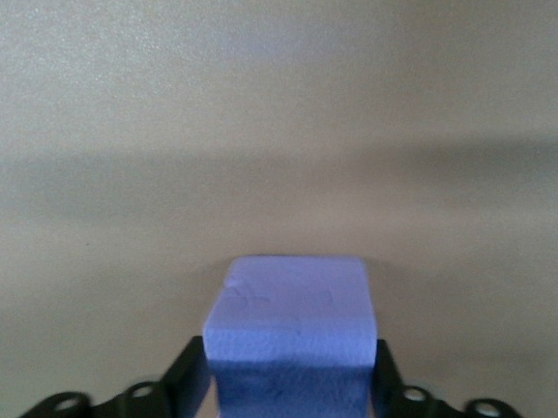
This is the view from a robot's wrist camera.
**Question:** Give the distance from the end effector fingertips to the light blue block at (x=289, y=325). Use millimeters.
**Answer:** 55 mm.

